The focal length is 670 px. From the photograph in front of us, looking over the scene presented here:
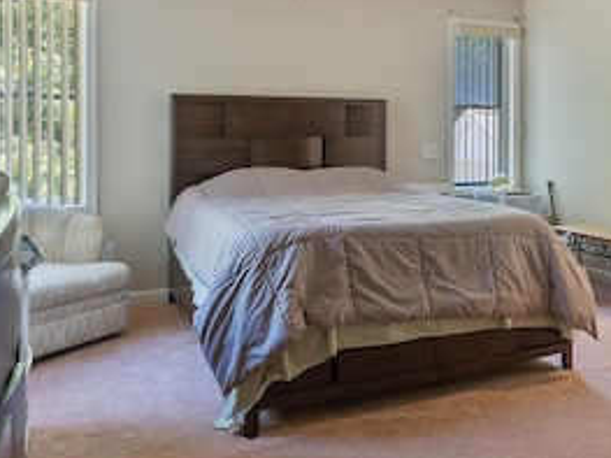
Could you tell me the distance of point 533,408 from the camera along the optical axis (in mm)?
2946

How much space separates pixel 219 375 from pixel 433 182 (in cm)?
330

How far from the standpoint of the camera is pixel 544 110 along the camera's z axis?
5709 mm

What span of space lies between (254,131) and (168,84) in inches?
26.8

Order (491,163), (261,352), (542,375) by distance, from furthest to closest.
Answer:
(491,163), (542,375), (261,352)

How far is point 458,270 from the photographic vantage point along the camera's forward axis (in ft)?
10.1

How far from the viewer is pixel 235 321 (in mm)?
2886

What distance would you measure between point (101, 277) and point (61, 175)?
41.0 inches

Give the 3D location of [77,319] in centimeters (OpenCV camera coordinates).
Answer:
(-118, 46, 397)

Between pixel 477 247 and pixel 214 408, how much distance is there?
1.36 metres

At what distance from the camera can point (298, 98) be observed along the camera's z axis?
5.10 meters

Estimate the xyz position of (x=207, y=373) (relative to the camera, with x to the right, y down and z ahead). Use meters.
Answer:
(-0.45, 0.69, 3.57)

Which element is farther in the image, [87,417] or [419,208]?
[419,208]

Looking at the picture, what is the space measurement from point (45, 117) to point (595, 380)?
12.2ft

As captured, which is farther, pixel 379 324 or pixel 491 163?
pixel 491 163

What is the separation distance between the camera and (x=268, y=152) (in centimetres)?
504

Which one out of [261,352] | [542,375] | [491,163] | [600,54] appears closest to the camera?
[261,352]

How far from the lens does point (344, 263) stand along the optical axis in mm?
2915

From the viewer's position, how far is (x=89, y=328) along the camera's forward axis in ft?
13.2

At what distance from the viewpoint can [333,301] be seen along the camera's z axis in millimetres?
2857

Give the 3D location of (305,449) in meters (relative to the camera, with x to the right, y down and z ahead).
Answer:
(0.02, 0.82, 2.72)

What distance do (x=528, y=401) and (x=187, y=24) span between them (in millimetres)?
3438
